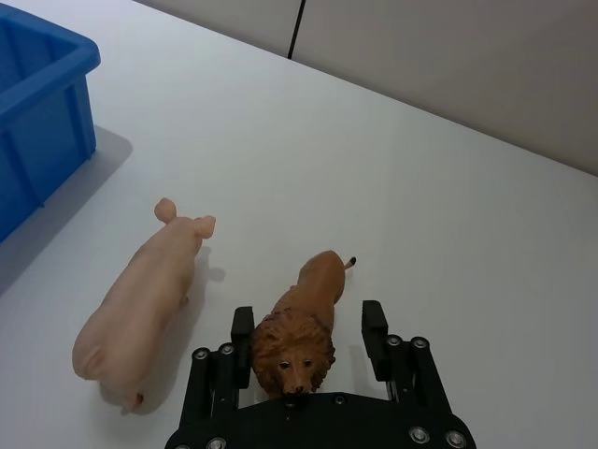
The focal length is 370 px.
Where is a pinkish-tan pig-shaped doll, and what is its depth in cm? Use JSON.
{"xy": [117, 345], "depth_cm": 13.2}
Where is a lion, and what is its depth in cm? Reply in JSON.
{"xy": [291, 345], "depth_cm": 13.8}
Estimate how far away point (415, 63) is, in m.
0.386
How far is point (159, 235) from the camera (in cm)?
16.8
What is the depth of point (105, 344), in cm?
13.1
